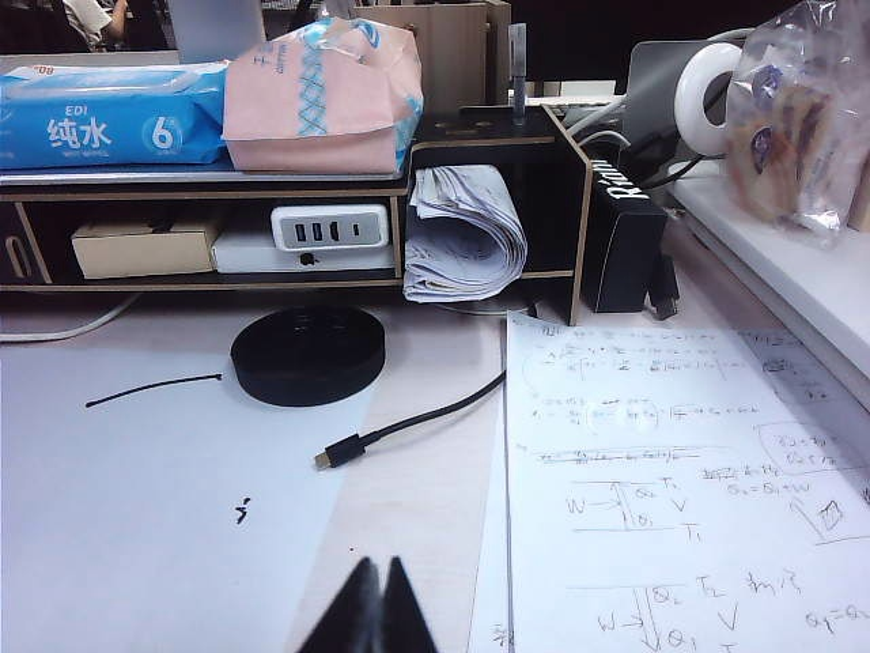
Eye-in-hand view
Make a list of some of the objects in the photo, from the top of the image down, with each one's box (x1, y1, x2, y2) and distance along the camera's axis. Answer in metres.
bread in plastic bag: [726, 0, 870, 244], 0.428 m
pink tissue pack: [223, 19, 423, 174], 0.383 m
white tape roll: [674, 44, 742, 156], 0.508 m
blue wet wipes pack: [0, 64, 226, 169], 0.387 m
black box: [580, 159, 666, 313], 0.435 m
white power strip: [271, 204, 389, 252], 0.416 m
beige cardboard box: [72, 218, 219, 279], 0.425 m
black round puck: [231, 306, 385, 407], 0.405 m
white handwritten paper: [507, 314, 870, 653], 0.312 m
white handwritten paper: [1, 314, 371, 653], 0.312 m
black USB cable: [314, 371, 506, 469], 0.331 m
white handwritten paper: [468, 411, 511, 653], 0.248 m

